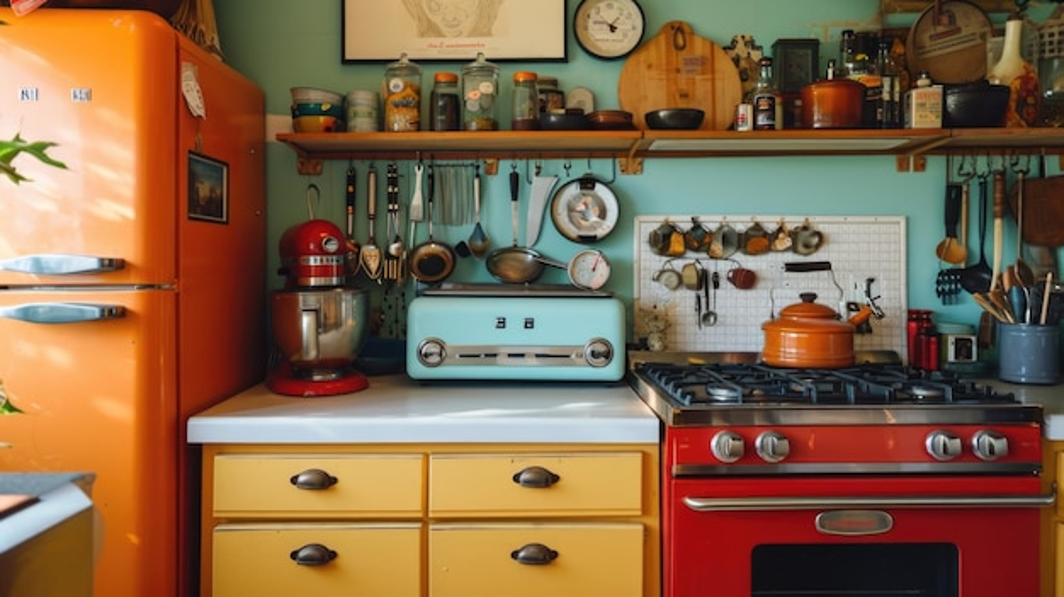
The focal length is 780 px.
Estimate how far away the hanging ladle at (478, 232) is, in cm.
242.2
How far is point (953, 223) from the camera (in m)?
2.42
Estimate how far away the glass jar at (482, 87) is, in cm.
230.3
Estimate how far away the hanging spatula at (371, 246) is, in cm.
240.4
